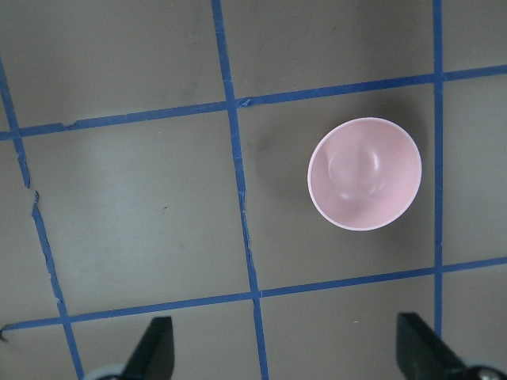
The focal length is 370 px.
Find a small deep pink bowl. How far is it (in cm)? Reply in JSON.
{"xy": [365, 169], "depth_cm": 43.3}
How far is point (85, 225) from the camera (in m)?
0.438
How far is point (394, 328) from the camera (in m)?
0.488
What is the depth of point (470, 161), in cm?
43.9
